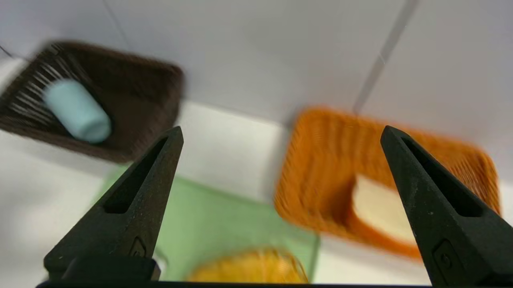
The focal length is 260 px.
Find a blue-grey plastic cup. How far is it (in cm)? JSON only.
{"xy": [75, 108], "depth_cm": 45.2}
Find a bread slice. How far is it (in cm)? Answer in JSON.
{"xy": [378, 222], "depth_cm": 32.9}
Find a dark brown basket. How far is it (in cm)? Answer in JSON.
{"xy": [132, 83], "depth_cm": 52.0}
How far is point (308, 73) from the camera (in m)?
0.38
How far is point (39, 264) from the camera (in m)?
0.41
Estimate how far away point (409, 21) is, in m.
0.27
